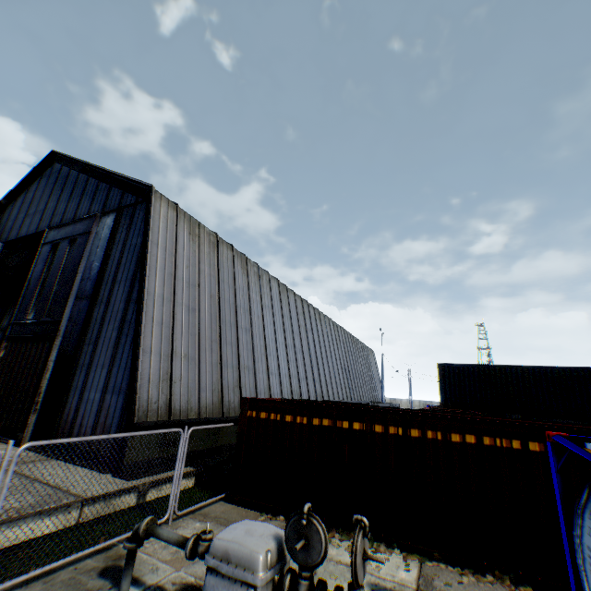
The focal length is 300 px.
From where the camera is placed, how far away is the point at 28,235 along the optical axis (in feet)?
58.8

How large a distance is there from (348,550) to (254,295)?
13877 millimetres

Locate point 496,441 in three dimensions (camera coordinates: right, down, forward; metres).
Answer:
(4.55, 3.31, 6.69)

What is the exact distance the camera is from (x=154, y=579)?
205 inches

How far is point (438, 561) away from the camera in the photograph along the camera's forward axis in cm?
643

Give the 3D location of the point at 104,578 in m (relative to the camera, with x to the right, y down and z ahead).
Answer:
(-3.30, 4.90, 5.12)

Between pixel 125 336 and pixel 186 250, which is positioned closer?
pixel 125 336

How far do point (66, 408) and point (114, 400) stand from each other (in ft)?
8.95

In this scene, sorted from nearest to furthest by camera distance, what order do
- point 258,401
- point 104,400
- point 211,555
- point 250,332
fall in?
point 211,555 < point 258,401 < point 104,400 < point 250,332

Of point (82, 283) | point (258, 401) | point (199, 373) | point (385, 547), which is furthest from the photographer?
point (82, 283)

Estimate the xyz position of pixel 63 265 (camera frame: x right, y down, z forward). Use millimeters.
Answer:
(-11629, -1503, 14797)

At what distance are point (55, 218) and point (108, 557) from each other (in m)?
18.1

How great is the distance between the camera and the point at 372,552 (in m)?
6.68

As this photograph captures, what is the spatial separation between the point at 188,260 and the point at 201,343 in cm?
395

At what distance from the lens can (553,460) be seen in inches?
171

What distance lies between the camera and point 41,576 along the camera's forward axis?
5035mm

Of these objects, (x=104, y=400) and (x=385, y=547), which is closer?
(x=385, y=547)

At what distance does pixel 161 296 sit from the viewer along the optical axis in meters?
11.7

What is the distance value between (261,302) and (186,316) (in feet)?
22.9

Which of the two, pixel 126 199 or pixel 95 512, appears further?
pixel 126 199

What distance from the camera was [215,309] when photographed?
14.7m

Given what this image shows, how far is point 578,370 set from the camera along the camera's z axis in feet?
58.1

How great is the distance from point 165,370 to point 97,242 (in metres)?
7.88
